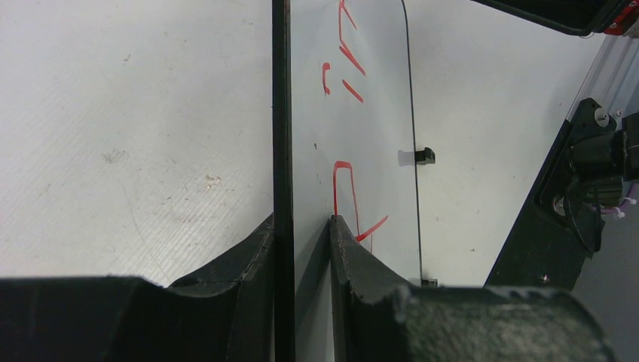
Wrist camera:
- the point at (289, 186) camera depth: 4.6 inches
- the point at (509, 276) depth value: 16.9 inches
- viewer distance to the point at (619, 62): 20.8 inches
